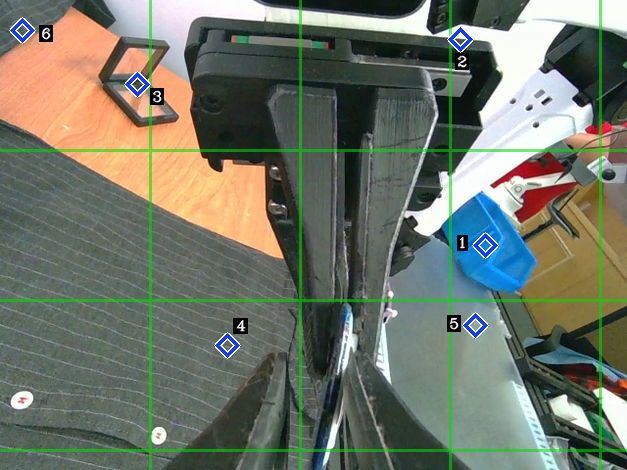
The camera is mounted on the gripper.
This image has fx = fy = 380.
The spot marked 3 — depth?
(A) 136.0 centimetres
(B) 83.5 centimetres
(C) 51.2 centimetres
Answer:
C
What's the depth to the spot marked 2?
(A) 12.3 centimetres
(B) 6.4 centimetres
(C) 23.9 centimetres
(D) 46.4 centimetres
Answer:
A
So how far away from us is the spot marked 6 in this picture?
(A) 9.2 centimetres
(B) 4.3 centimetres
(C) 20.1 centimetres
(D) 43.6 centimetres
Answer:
D
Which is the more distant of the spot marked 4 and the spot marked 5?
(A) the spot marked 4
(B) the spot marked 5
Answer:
B
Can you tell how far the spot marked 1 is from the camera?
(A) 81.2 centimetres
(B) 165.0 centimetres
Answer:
A
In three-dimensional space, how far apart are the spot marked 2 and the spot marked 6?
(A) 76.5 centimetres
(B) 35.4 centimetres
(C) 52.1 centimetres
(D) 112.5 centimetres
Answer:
C
